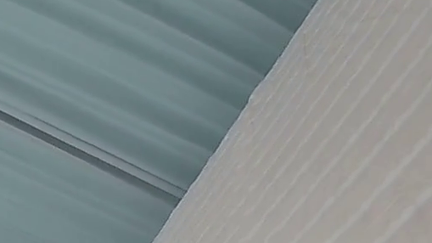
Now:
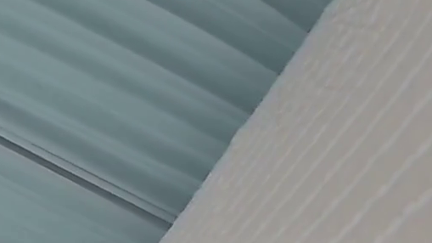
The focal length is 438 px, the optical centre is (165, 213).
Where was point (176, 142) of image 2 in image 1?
[186, 110]
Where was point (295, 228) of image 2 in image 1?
[351, 158]
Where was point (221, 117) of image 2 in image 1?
[233, 81]
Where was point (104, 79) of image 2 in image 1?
[111, 43]
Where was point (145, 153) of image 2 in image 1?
[154, 122]
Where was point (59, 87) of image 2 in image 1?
[62, 54]
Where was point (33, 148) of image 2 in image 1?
[34, 120]
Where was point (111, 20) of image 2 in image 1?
out of view
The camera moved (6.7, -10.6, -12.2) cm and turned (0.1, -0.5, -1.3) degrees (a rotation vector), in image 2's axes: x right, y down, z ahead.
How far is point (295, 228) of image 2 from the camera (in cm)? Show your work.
In image 1: (351, 158)
Lens distortion: too large to triangulate
Depth ≈ 78.9 cm
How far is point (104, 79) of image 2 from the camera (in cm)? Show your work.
In image 1: (111, 43)
Lens distortion: too large to triangulate
Depth ≈ 173.9 cm
